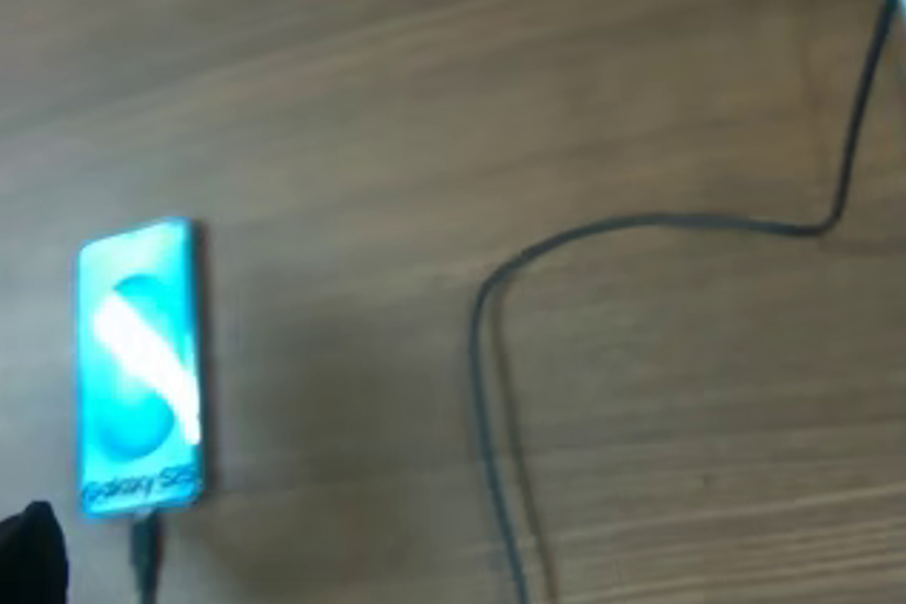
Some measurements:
### What is the longest dimension of the phone? Use centimeters.
14.3

### depth from camera for the phone
Use centimeters.
48.5

